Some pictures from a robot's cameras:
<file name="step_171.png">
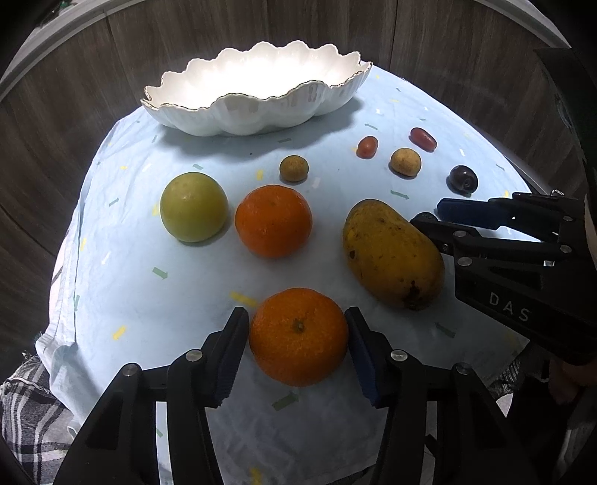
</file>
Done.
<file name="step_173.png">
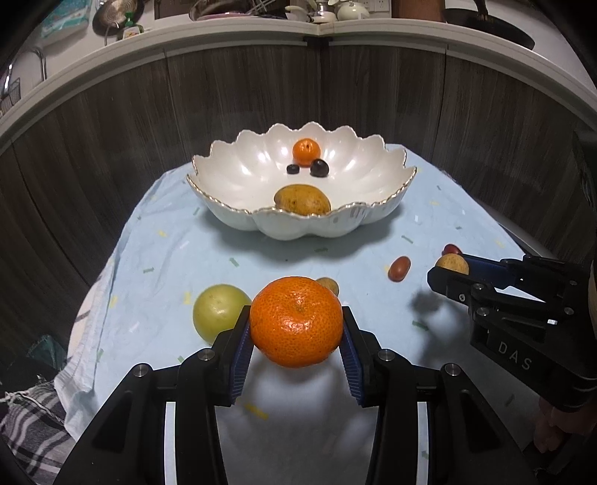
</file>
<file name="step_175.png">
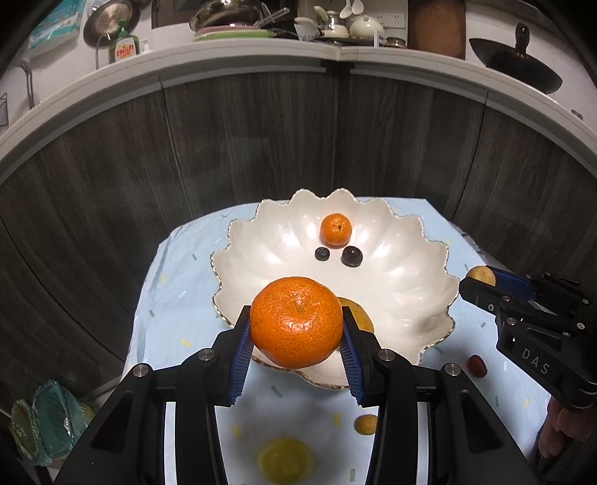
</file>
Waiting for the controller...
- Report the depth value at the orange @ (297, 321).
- About 3.5 inches
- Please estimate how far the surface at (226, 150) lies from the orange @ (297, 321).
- About 17.1 inches
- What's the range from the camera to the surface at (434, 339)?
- About 6.9 inches
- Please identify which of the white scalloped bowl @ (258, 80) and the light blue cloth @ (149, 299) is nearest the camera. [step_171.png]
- The light blue cloth
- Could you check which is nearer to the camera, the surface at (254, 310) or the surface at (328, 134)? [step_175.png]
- The surface at (254, 310)
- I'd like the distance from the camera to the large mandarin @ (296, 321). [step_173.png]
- About 3.6 inches
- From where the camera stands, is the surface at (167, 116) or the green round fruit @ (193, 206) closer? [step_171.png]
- The green round fruit @ (193, 206)
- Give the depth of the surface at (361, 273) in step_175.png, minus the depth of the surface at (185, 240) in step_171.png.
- 6.6 inches
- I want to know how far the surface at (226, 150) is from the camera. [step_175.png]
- About 16.7 inches
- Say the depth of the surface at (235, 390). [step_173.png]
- About 2.7 inches
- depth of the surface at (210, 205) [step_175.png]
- About 18.6 inches
